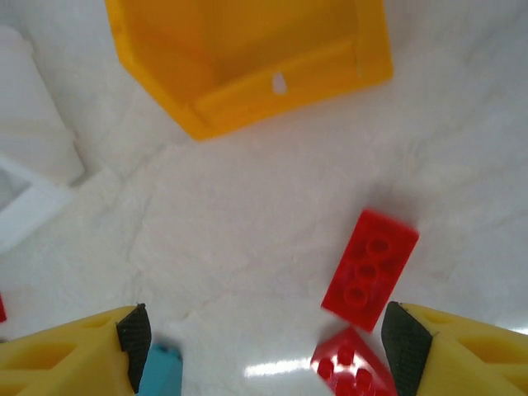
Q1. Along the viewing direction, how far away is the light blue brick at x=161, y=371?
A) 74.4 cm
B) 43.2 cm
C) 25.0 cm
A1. C

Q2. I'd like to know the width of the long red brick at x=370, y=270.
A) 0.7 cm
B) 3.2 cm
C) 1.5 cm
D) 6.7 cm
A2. B

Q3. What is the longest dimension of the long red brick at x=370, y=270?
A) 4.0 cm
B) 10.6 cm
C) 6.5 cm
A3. C

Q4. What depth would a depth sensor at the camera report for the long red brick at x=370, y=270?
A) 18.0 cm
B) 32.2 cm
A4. A

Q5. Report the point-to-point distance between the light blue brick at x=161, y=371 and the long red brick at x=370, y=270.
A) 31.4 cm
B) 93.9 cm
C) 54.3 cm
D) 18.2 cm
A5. D

